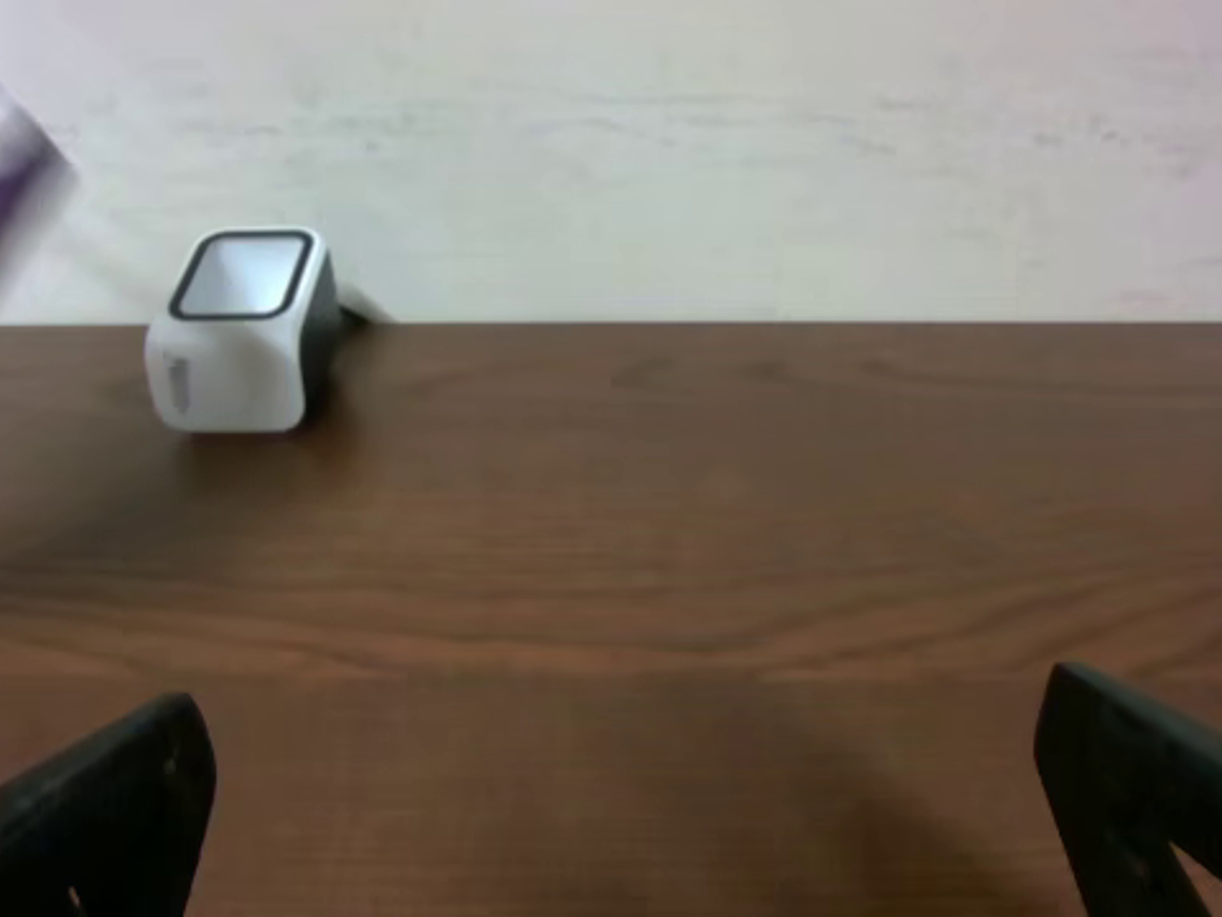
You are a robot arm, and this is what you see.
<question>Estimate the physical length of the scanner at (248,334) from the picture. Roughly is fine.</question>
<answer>approx. 0.14 m</answer>
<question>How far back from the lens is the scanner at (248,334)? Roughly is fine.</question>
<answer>approx. 0.45 m</answer>
